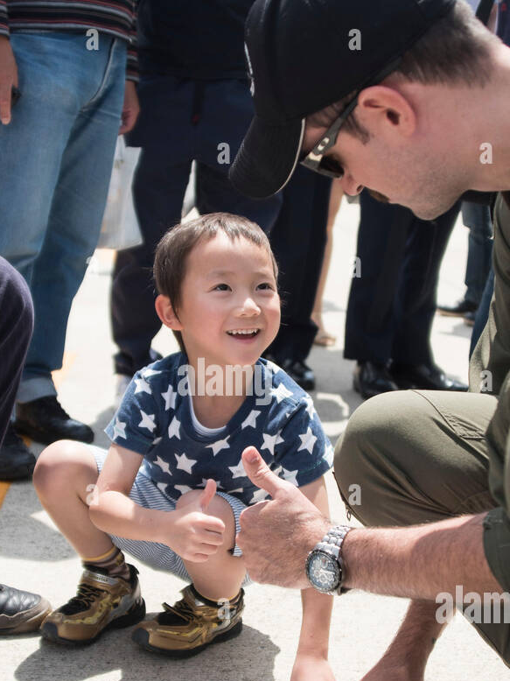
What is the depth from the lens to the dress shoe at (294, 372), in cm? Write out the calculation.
Opposite edges: (276, 359), (309, 391)
Physical size across the view ≈ 21.1 cm
Size in the image = √((309 − 276)² + (391 − 359)²) = 46 px
Focal length ≈ 1020 px
Depth = focal length × physical size ÷ size in the image = 1020 × 21.1 ÷ 46 = 467.9 cm
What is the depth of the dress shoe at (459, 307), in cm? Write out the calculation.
Opposite edges: (438, 312), (477, 304)
Physical size across the view ≈ 25.3 cm
Size in the image = √((477 − 438)² + (312 − 304)²) = 40 px
Depth = focal length × physical size ÷ size in the image = 1020 × 25.3 ÷ 40 = 645.1 cm
